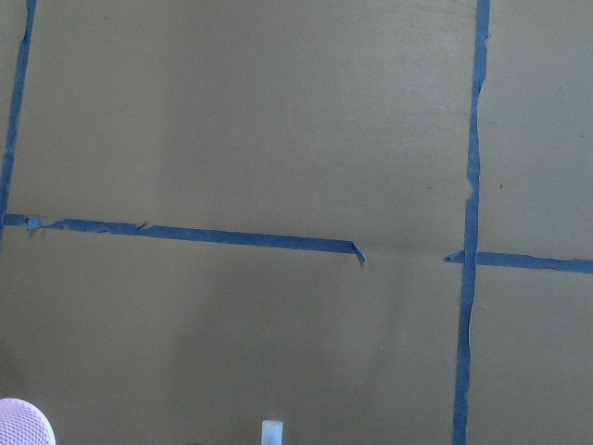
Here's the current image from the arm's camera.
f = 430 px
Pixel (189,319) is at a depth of thirty-five centimetres.
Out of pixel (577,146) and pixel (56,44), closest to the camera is pixel (577,146).
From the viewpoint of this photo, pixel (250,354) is thirty-four centimetres away.
